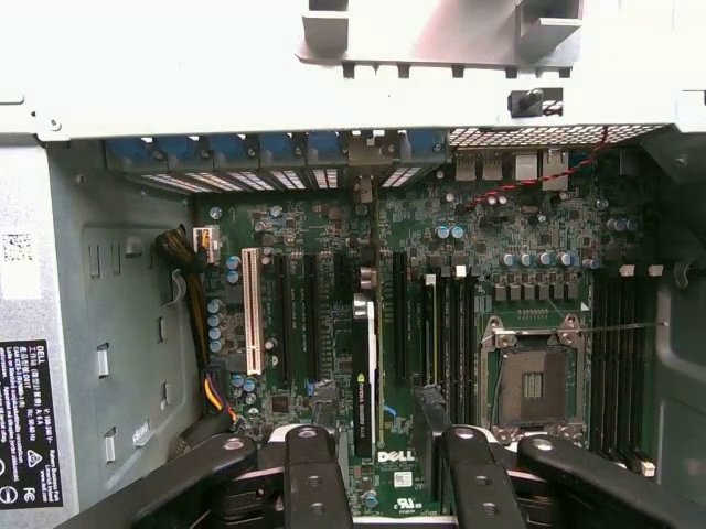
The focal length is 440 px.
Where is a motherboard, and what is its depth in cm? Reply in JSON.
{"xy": [361, 297], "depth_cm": 24.7}
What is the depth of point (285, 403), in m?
0.310
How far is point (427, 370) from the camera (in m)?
0.306
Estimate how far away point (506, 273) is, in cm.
30.7
